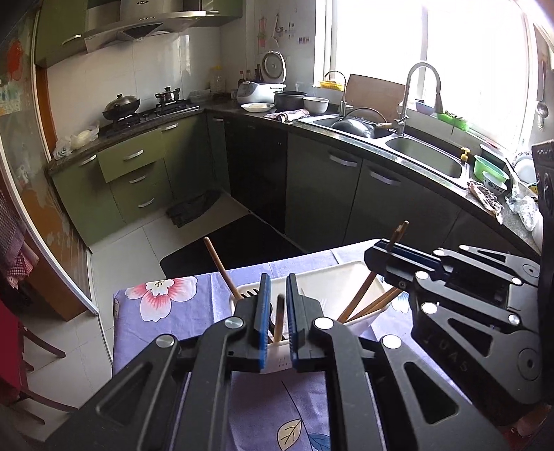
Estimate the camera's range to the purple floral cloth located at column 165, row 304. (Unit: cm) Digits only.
34.4
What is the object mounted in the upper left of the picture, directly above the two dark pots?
The object is a metal range hood.
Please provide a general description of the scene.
The photograph shows a kitchen with green and dark cabinets along an L-shaped counter that holds a stove, cookware and a sink beneath a bright window. In the foreground, a white container holding brown sticks stands on a purple cloth with a flower print. Black gripper parts extend into the view from the bottom and the right.
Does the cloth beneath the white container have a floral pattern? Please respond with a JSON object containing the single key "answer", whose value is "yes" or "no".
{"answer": "yes"}
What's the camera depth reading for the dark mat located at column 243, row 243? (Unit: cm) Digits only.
147.1
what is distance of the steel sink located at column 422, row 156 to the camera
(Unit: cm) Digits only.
88.2
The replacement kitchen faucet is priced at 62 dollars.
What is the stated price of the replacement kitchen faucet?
62 dollars
